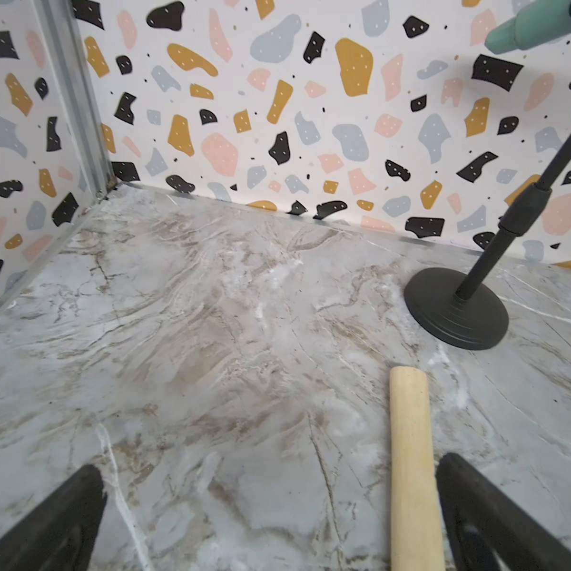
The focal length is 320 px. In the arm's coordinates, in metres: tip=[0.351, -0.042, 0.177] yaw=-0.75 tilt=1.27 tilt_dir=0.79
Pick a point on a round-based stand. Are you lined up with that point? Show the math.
Round-based stand: at (468, 324)
Where the gripper would land if lowered vertically: (232, 570)
Gap right in the picture: about 0.241 m
Gap up in the picture: about 0.196 m
Picture right, in the arm's axes = (cos(yaw), sin(yaw)) = (cos(-0.75), sin(-0.75)) = (0.732, -0.682)
Picture up, in the arm's axes = (-sin(yaw), cos(yaw)) = (0.682, 0.732)
Move = gap right * picture right + gap up * picture up = 0.241 * (0.732, -0.682) + 0.196 * (0.682, 0.732) = (0.310, -0.021) m
Goal = tip + move = (0.351, -0.042) + (0.310, -0.021) = (0.661, -0.063) m
Length of the move = sqrt(0.310^2 + (-0.021)^2) = 0.311 m
Lined up (within 0.02 m)? 0.311 >= 0.02, so no
